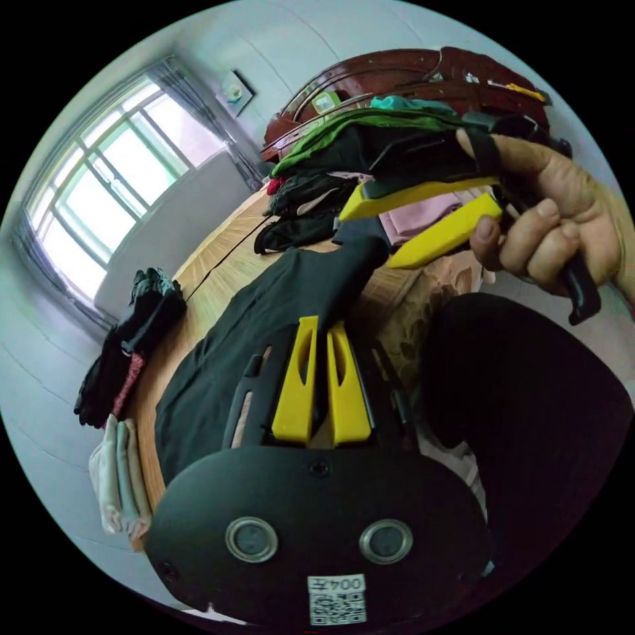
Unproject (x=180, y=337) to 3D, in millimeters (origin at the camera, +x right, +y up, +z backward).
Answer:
(-510, -53, -572)

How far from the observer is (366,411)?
0.223ft

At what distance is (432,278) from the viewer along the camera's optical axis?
274 mm

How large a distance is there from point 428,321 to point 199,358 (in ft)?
1.629

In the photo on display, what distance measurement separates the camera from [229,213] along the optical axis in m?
2.042

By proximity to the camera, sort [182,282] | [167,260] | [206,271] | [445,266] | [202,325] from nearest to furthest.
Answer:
[445,266] < [202,325] < [206,271] < [182,282] < [167,260]

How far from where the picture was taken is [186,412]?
0.320 m

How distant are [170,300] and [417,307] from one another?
2.813 feet

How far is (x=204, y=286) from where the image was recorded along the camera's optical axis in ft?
2.336

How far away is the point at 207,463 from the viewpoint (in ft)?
0.143

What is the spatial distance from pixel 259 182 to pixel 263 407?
278.7 centimetres

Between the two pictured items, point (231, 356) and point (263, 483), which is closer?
point (263, 483)

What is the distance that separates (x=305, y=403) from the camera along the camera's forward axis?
71mm

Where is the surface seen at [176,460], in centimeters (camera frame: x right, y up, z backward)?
(-29.9, -28.8, -25.6)

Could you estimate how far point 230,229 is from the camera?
1084 millimetres

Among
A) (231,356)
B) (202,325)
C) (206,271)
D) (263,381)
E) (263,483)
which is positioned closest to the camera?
(263,483)

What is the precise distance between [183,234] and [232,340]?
238.3 centimetres

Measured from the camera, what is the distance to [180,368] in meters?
0.416

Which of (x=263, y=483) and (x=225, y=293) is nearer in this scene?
(x=263, y=483)

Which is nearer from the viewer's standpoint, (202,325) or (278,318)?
(278,318)

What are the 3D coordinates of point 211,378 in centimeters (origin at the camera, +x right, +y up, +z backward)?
(-22.3, -11.4, -33.8)

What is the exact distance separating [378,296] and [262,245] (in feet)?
1.409

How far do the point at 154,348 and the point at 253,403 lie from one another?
37.39 inches
